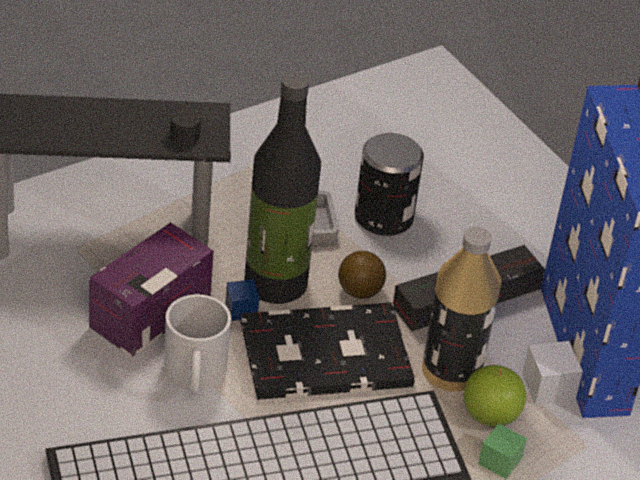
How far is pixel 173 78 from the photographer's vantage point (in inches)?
149.30

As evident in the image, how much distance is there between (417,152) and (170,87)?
1.634 meters

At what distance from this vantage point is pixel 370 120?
2417 millimetres

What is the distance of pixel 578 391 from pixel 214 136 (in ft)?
1.648

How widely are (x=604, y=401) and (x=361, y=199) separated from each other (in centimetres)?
39.7

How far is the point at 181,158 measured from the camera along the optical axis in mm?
2073

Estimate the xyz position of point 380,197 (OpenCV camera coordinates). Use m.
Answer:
(0.072, -0.051, 2.208)

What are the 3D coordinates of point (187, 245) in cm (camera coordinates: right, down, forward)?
(-15.0, 0.6, 209.5)

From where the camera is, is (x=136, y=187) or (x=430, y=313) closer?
(x=430, y=313)

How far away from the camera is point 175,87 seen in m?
3.771

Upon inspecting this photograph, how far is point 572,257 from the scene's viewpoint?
207.6cm

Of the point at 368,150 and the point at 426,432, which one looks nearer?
the point at 426,432

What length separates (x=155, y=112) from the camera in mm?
2123

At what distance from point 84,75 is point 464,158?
5.140 ft

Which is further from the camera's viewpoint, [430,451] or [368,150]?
[368,150]

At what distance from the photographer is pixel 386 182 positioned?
2190mm

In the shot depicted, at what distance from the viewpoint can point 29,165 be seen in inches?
140.01
